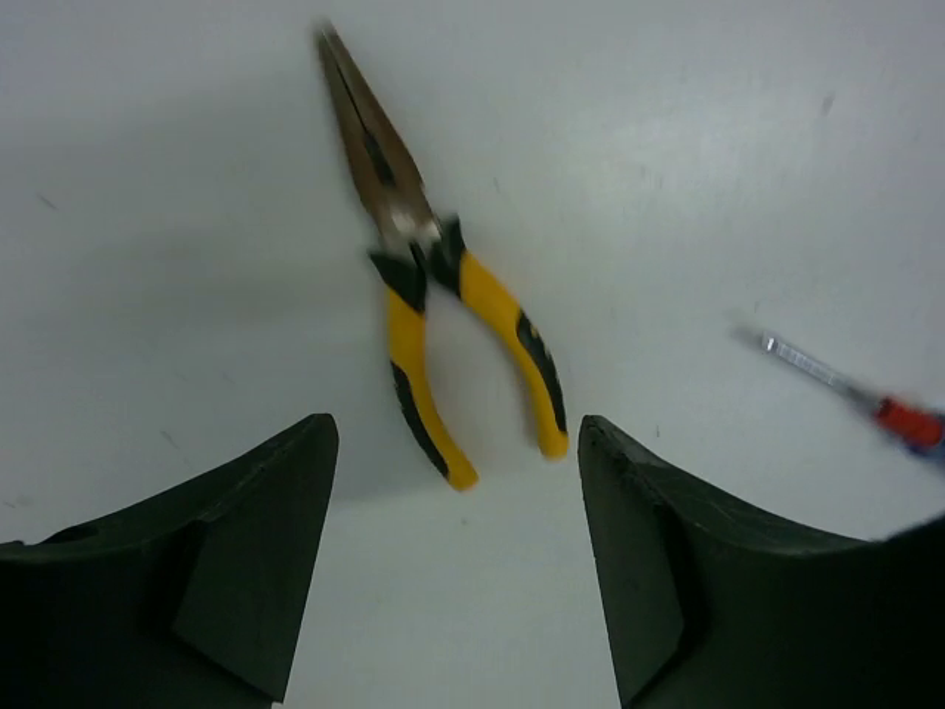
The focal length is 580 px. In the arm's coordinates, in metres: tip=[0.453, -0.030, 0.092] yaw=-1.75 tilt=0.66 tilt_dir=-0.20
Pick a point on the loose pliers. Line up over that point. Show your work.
Loose pliers: at (428, 273)
Spot straight below the gripper: (459, 363)
Error right in the image ≈ -0.009 m
Error up in the image ≈ 0.035 m
Image right, in the arm's axes = (cos(yaw), sin(yaw)) = (cos(-1.75), sin(-1.75)) = (-0.178, -0.984)
Image up, in the arm's axes = (-sin(yaw), cos(yaw)) = (0.984, -0.178)
Move = error right * image right + error up * image up = -0.009 * (-0.178, -0.984) + 0.035 * (0.984, -0.178) = (0.036, 0.003) m
New position = tip + move = (0.453, -0.030) + (0.036, 0.003) = (0.489, -0.027) m
Length of the move = sqrt(0.036^2 + 0.003^2) = 0.036 m
Lined up to begin with (within 0.02 m)? 0.036 >= 0.02, so no
